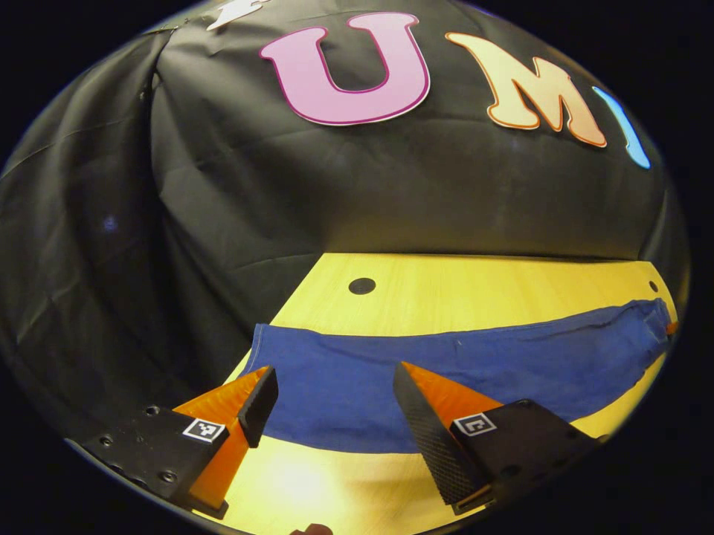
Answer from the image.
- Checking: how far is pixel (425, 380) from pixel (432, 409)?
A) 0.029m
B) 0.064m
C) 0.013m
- A
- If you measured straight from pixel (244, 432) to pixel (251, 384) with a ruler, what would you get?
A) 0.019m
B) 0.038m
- B
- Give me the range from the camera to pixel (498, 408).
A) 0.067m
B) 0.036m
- A
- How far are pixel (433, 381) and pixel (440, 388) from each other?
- 0.008m
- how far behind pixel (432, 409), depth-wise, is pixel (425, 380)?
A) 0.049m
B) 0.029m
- B
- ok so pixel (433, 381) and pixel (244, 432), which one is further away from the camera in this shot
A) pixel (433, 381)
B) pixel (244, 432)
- A
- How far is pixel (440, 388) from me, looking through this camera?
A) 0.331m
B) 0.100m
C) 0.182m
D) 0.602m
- B
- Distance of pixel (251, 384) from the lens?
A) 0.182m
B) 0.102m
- B
